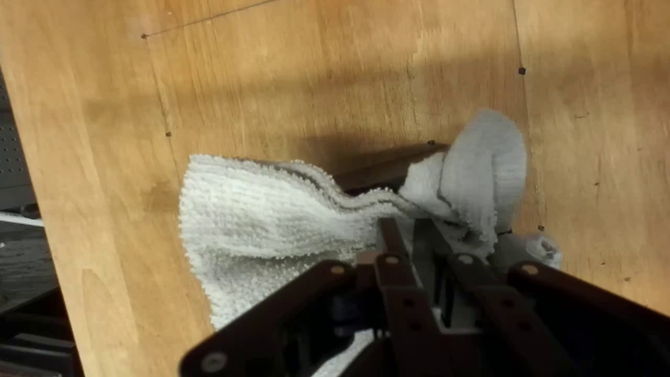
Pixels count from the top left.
The surface at (8, 251) is more remote from the camera than the surface at (457, 61) by 45 inches.
The surface at (156, 199) is more remote from the camera than the surface at (615, 155) by 2 inches.
In the real scene, the surface at (457, 61) and the surface at (604, 99) are separated by 5 inches, point to point.
The distance of the surface at (8, 251) from the surface at (156, 199) is about 61 inches.
From the lens, the surface at (350, 177) is about 12 inches away.
The surface at (604, 99) has a depth from the camera of 12 inches.
The depth of the surface at (233, 128) is 13 inches.
The distance from the surface at (233, 128) to the surface at (350, 177) is 4 inches.
